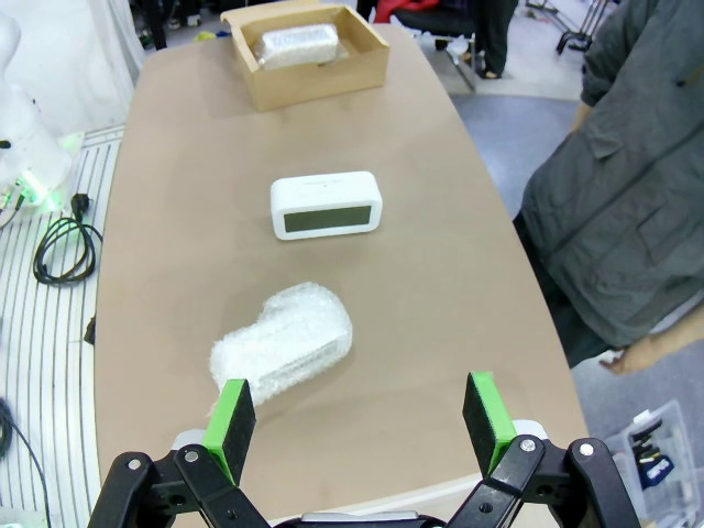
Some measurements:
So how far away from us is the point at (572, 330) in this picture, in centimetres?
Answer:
That's 68.6 cm.
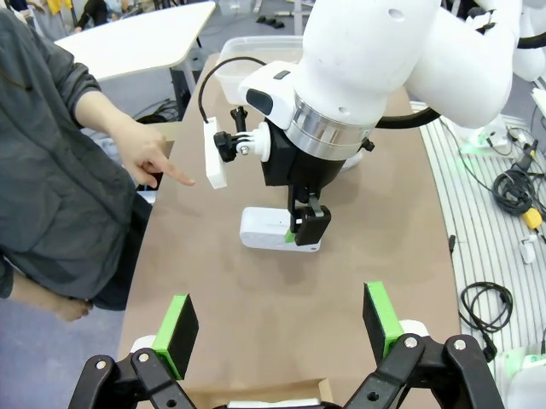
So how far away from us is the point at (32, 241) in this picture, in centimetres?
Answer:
That's 44.8 cm.
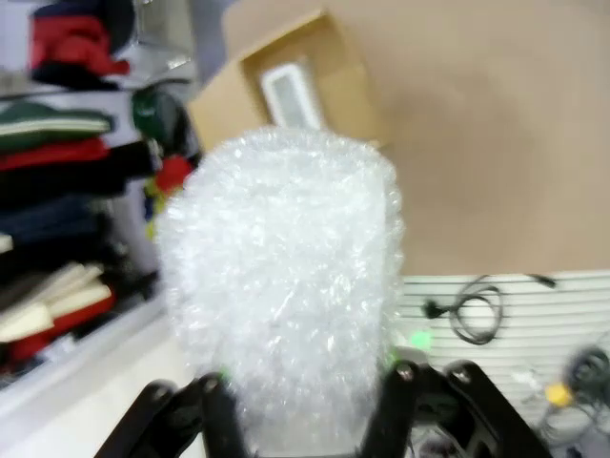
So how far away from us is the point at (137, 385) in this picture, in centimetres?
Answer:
That's 124.2 cm.
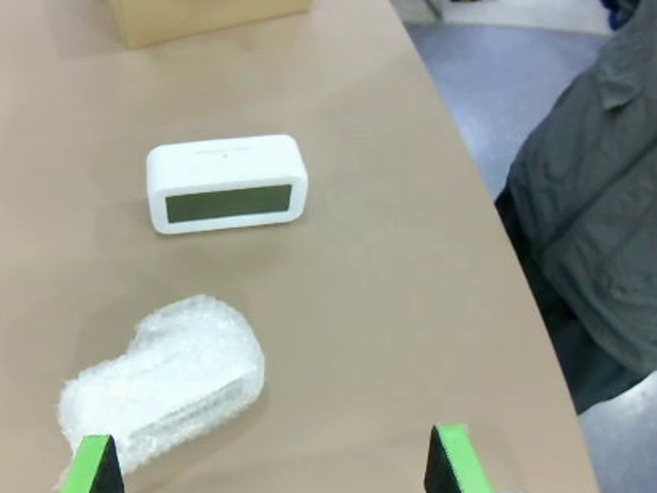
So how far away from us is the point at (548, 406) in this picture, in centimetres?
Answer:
That's 48.6 cm.
